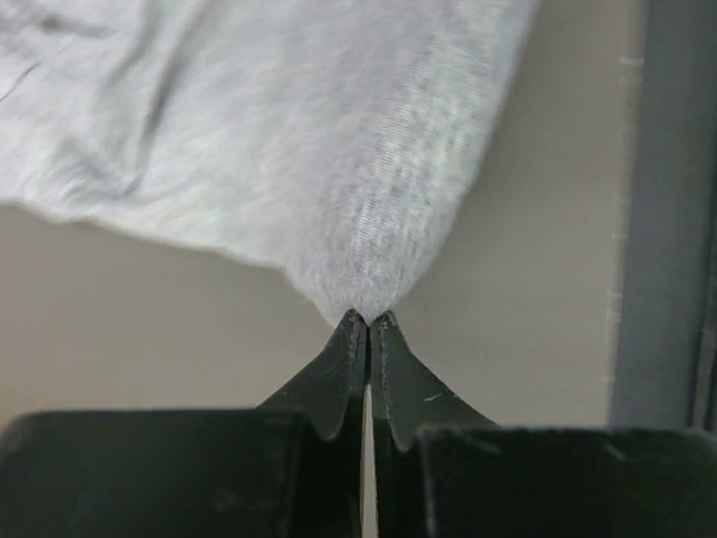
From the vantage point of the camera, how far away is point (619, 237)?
20.5cm

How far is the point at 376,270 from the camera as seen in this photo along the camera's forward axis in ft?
0.489

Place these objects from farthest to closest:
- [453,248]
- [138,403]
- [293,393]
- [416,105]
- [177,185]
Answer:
[138,403]
[177,185]
[453,248]
[416,105]
[293,393]

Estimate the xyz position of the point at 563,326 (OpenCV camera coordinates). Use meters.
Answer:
(0.089, 0.025, 0.222)

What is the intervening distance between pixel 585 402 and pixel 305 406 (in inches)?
7.38

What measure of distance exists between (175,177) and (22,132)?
0.096m

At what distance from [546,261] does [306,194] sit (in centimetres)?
10.9

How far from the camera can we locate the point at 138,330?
0.991ft

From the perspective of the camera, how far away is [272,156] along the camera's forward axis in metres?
0.240

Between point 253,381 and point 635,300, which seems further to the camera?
point 253,381

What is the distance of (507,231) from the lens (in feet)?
0.716

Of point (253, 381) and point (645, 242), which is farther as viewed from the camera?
point (253, 381)

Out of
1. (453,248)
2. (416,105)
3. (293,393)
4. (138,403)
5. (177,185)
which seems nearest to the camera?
(293,393)

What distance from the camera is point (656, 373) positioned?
0.215 metres

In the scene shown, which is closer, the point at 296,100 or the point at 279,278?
the point at 296,100

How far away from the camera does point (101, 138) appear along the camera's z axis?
0.263m

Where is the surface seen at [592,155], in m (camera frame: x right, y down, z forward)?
(0.093, -0.045, 0.200)

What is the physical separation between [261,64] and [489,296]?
0.483ft

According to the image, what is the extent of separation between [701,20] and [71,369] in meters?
0.377

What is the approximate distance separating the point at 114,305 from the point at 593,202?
26.4cm

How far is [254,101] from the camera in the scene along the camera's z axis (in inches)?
9.31

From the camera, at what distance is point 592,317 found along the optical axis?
217 mm

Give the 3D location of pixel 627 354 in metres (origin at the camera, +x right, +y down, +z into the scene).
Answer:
(0.115, 0.036, 0.216)
